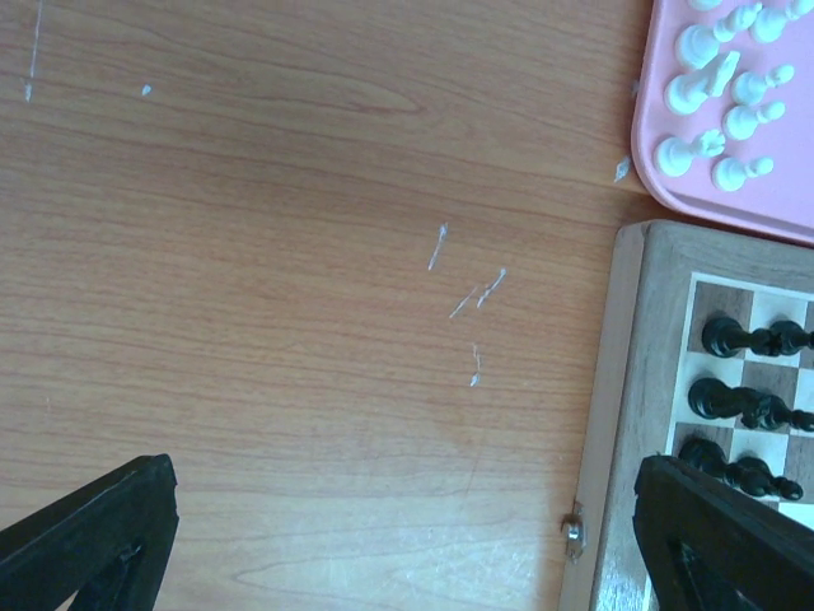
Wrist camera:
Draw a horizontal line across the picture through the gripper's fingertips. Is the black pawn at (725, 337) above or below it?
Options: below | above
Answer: above
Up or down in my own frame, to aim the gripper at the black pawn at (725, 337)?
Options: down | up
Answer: down
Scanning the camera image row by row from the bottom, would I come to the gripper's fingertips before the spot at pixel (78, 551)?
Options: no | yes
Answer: no
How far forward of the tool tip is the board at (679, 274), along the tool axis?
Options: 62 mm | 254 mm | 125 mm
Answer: 125 mm
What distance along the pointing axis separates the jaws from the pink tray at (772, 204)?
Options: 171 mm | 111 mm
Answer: 171 mm
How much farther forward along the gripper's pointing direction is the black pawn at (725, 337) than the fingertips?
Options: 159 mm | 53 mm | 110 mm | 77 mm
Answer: 110 mm
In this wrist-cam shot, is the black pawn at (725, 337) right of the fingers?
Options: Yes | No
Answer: Yes
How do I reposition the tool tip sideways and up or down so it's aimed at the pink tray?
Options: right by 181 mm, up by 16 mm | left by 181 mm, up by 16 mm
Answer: right by 181 mm, up by 16 mm
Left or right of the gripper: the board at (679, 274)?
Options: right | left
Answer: right
